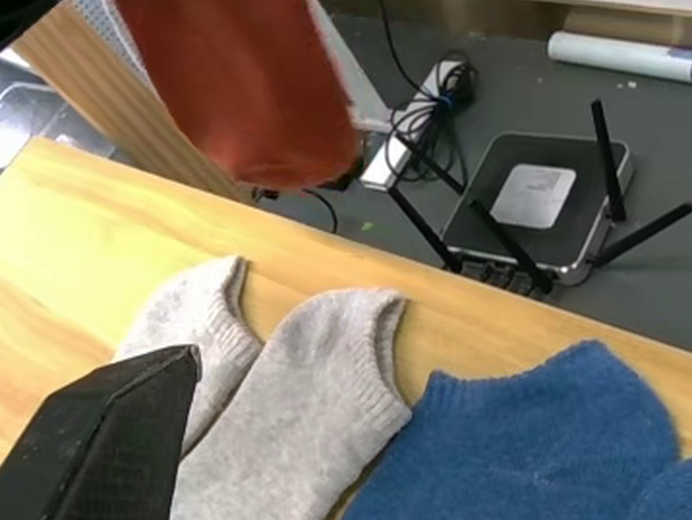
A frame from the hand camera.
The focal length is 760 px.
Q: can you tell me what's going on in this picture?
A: grey and blue socks are lying on a wooden table, with a reddish object hanging above it and a router and some cables on the grey surface beyond.
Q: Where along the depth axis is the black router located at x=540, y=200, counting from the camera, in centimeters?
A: ~109.4 centimetres
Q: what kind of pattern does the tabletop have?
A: it has a light yellowish wood grain with soft streaks.
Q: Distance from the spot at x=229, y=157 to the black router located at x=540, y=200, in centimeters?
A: ~84.1 centimetres
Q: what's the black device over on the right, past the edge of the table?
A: a router with antennas
